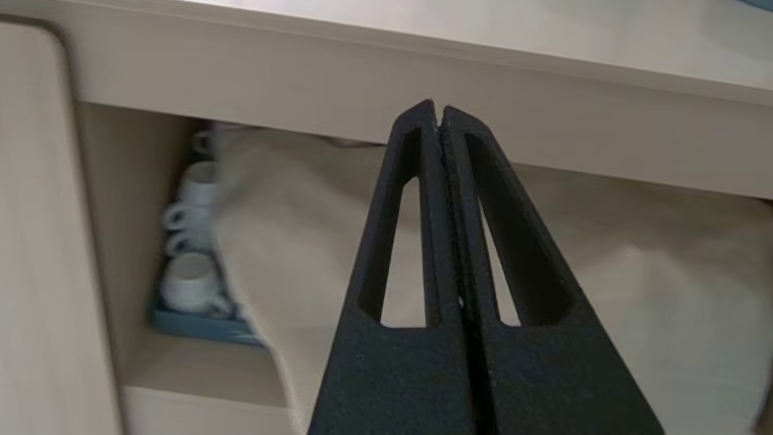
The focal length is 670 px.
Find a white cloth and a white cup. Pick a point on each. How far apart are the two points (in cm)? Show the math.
White cloth: pixel (668, 247), depth ≈ 77.7 cm
White cup: pixel (192, 295), depth ≈ 82.1 cm
Offset across the image ≈ 57.0 cm
Depth offset = 82.1 − 77.7 = 4.4 cm
Straight-line distance = √(offset across the image² + depth offset²) = √(57.0² + 4.4²) = 57.2 cm
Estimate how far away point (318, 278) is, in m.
0.786
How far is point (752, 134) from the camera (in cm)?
53.4
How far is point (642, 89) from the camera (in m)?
0.517
